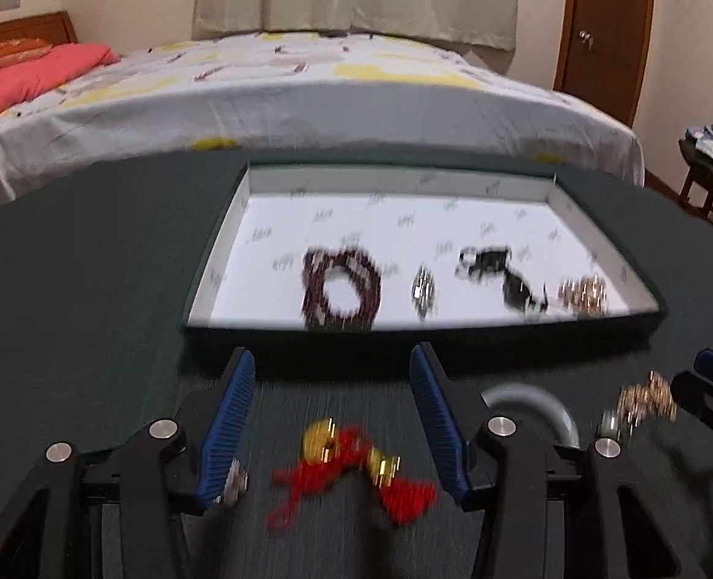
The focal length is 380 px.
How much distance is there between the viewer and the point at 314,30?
152.0 centimetres

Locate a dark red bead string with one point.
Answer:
(342, 286)

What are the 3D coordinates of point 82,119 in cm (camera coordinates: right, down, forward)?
(-47.8, -29.0, 47.4)

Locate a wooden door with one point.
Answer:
(606, 0)

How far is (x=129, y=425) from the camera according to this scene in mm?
164

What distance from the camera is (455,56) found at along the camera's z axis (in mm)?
1379

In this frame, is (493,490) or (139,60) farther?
(139,60)

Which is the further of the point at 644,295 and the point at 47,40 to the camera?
the point at 47,40

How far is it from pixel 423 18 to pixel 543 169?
148.2 cm

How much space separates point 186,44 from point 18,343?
187.9 cm

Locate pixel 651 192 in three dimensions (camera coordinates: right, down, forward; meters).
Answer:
(0.535, -0.159, 0.501)

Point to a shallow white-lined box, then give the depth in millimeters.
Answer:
(560, 208), 352 millimeters

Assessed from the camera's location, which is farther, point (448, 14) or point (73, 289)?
point (448, 14)

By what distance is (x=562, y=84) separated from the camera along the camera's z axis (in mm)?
1767

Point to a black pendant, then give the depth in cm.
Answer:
[517, 293], 24.9 cm

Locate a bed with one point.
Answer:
[267,98]

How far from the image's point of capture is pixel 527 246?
310 mm

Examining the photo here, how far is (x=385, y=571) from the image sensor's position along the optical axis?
125mm

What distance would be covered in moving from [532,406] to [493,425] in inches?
5.26

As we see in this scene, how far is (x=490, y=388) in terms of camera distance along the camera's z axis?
0.200 m

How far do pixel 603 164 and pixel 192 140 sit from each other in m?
0.759

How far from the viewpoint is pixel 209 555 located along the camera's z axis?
12.3 centimetres
